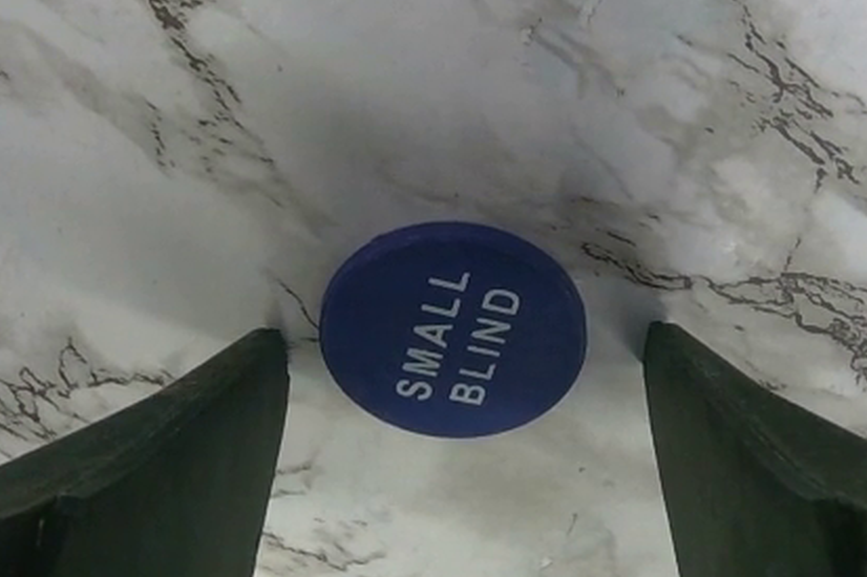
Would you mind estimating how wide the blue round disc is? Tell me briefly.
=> About 4.6 cm, judging by the image.
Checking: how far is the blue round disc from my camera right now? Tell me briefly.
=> 14.3 cm or so.
